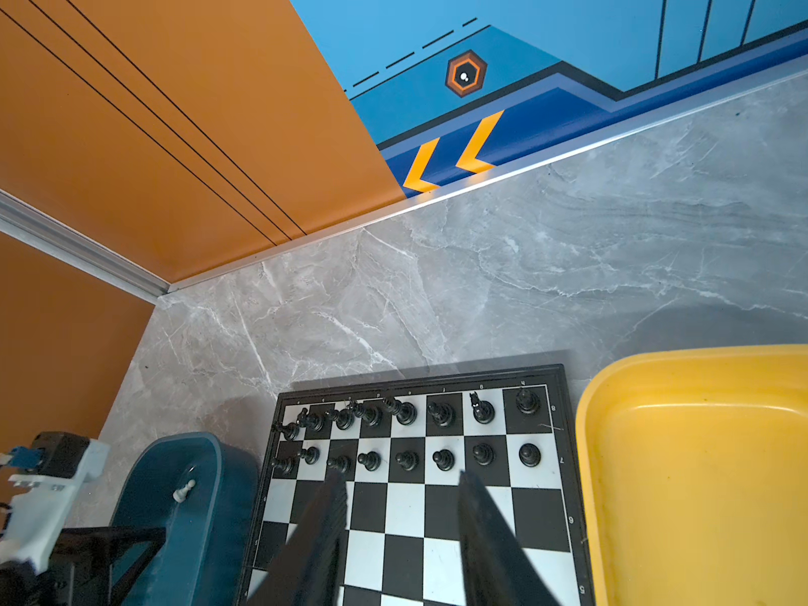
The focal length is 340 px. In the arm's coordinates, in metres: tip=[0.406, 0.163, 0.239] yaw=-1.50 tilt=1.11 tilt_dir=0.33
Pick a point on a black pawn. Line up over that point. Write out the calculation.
Black pawn: pixel (531, 457)
Spot straight below the gripper: (527, 513)
Gap right in the image ≈ 0.010 m
Gap up in the image ≈ 0.033 m
Image right, in the arm's axes = (cos(yaw), sin(yaw)) = (cos(-1.50), sin(-1.50)) = (0.071, -0.997)
Image up, in the arm's axes = (-sin(yaw), cos(yaw)) = (0.997, 0.071)
Move = gap right × image right + gap up × image up = 0.010 × (0.071, -0.997) + 0.033 × (0.997, 0.071) = (0.034, -0.008) m
Goal = tip + move = (0.406, 0.163) + (0.034, -0.008) = (0.440, 0.155) m
Distance to move = √(0.034² + (-0.008)²) = 0.035 m
Lined up already (within 0.02 m)? 0.035 ≥ 0.02, so no
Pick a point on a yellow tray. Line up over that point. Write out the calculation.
Yellow tray: pixel (736, 447)
Spot straight below the gripper: (527, 513)
Gap right in the image ≈ 0.138 m
Gap up in the image ≈ 0.031 m
Image right, in the arm's axes = (cos(yaw), sin(yaw)) = (cos(-1.50), sin(-1.50)) = (0.071, -0.997)
Image up, in the arm's axes = (-sin(yaw), cos(yaw)) = (0.997, 0.071)
Move = gap right × image right + gap up × image up = 0.138 × (0.071, -0.997) + 0.031 × (0.997, 0.071) = (0.041, -0.135) m
Goal = tip + move = (0.406, 0.163) + (0.041, -0.135) = (0.447, 0.028) m
Distance to move = √(0.041² + (-0.135)²) = 0.141 m
Lined up already (within 0.02 m)? 0.141 ≥ 0.02, so no
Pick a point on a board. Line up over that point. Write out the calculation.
Board: pixel (403, 564)
Spot straight below the gripper: (527, 513)
Gap right in the image ≈ -0.101 m
Gap up in the image ≈ -0.031 m
Image right, in the arm's axes = (cos(yaw), sin(yaw)) = (cos(-1.50), sin(-1.50)) = (0.071, -0.997)
Image up, in the arm's axes = (-sin(yaw), cos(yaw)) = (0.997, 0.071)
Move = gap right × image right + gap up × image up = -0.101 × (0.071, -0.997) + (-0.031) × (0.997, 0.071) = (-0.038, 0.098) m
Goal = tip + move = (0.406, 0.163) + (-0.038, 0.098) = (0.368, 0.261) m
Distance to move = √((-0.038)² + 0.098²) = 0.105 m
Lined up already (within 0.02 m)? 0.105 ≥ 0.02, so no
